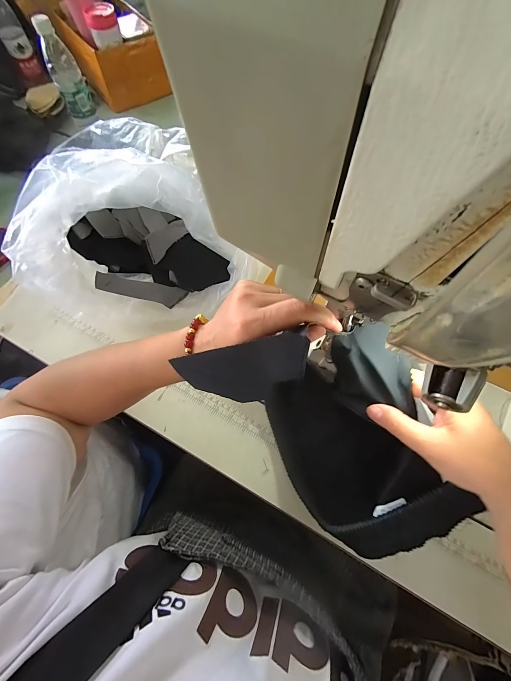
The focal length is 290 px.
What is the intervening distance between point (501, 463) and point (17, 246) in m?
0.578

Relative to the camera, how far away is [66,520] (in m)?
0.314

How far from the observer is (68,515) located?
0.319 meters

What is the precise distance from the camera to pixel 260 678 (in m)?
0.191

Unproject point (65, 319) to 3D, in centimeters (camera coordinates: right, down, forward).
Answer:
(-31.6, -3.6, 47.9)

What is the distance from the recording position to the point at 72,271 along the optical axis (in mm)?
421

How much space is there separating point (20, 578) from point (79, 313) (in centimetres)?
34.0

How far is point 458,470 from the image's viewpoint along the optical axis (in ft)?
0.709

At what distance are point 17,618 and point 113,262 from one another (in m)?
0.455

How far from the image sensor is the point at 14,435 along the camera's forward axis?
26.1cm

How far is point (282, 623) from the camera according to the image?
0.234m

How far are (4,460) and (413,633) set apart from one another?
64.9 centimetres

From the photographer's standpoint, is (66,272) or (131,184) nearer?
(131,184)

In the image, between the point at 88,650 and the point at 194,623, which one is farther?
the point at 194,623

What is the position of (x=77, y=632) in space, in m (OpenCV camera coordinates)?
(-0.114, 0.187, 0.185)

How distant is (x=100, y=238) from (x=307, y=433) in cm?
42.7

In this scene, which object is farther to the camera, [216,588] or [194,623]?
[216,588]

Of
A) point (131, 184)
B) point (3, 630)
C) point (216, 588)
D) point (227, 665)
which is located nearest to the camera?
point (3, 630)

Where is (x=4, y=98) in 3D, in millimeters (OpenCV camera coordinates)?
(-560, -542, 644)

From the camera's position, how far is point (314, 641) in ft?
0.758

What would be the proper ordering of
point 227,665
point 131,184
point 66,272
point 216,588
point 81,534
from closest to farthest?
point 227,665
point 216,588
point 81,534
point 131,184
point 66,272

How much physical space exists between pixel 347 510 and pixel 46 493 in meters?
0.299

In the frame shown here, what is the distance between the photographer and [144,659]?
17.8 centimetres
